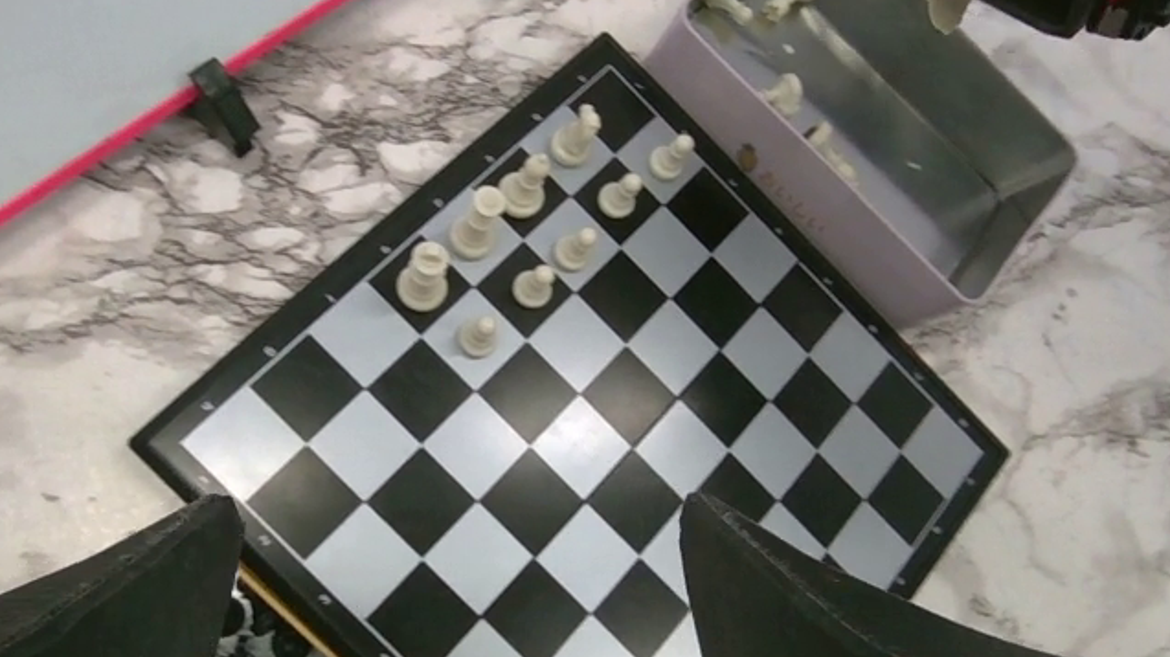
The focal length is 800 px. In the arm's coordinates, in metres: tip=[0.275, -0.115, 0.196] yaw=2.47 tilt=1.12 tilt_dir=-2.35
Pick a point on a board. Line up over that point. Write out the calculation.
Board: at (458, 485)
Spot straight below the gripper: (372, 556)
Error right in the picture ≈ 0.033 m
Error up in the picture ≈ 0.029 m
Picture right, in the arm's axes = (cos(yaw), sin(yaw)) = (cos(2.47), sin(2.47)) = (-0.783, 0.622)
Picture up, in the arm's axes = (-sin(yaw), cos(yaw)) = (-0.622, -0.783)
Move = error right · picture right + error up · picture up = 0.033 · (-0.783, 0.622) + 0.029 · (-0.622, -0.783) = (-0.044, -0.002) m
Goal = tip + move = (0.275, -0.115) + (-0.044, -0.002) = (0.231, -0.117) m
Length of the move = √((-0.044)² + (-0.002)²) = 0.044 m
Lined up before moving (within 0.02 m)? 0.044 ≥ 0.02, so no
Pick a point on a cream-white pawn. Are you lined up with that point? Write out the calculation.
Cream-white pawn: at (474, 228)
Spot straight below the gripper: (372, 556)
Error right in the picture ≈ 0.033 m
Error up in the picture ≈ 0.126 m
Picture right, in the arm's axes = (cos(yaw), sin(yaw)) = (cos(2.47), sin(2.47)) = (-0.783, 0.622)
Picture up, in the arm's axes = (-sin(yaw), cos(yaw)) = (-0.622, -0.783)
Move = error right · picture right + error up · picture up = 0.033 · (-0.783, 0.622) + 0.126 · (-0.622, -0.783) = (-0.104, -0.078) m
Goal = tip + move = (0.275, -0.115) + (-0.104, -0.078) = (0.171, -0.193) m
Length of the move = √((-0.104)² + (-0.078)²) = 0.130 m
Lined up (within 0.02 m)? 0.130 ≥ 0.02, so no
